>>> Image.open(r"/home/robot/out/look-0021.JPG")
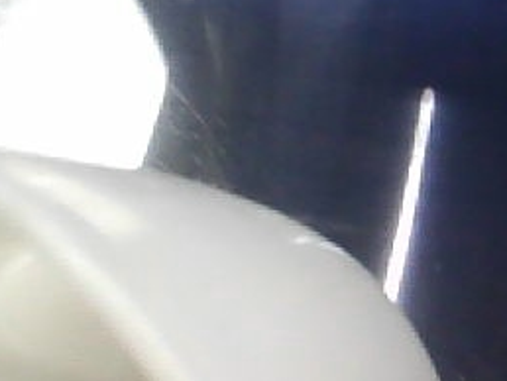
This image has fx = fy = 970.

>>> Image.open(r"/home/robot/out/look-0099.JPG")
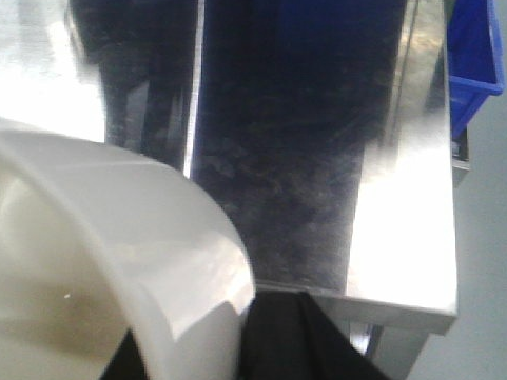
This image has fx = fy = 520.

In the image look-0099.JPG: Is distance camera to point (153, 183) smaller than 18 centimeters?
yes
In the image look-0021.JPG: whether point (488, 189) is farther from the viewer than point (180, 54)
no
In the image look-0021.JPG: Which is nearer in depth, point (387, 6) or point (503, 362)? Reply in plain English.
I'd say point (503, 362).
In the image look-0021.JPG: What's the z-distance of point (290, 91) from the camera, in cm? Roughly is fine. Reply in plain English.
51 centimeters from the camera.
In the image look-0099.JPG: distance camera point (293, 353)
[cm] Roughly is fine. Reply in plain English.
Depth: 9 centimeters.
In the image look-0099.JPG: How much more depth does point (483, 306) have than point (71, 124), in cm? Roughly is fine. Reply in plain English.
93 centimeters farther.
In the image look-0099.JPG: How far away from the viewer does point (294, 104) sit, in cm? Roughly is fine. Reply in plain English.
Somewhere near 51 centimeters.
